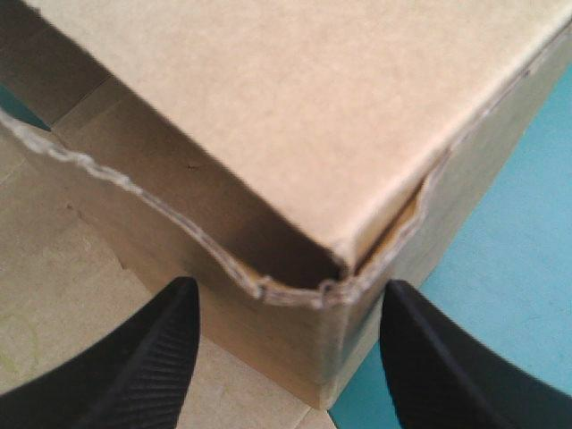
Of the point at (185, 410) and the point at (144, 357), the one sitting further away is the point at (185, 410).
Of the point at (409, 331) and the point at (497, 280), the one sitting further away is the point at (497, 280).
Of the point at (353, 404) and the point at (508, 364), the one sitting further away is the point at (353, 404).
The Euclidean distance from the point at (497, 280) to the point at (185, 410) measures 185 mm.
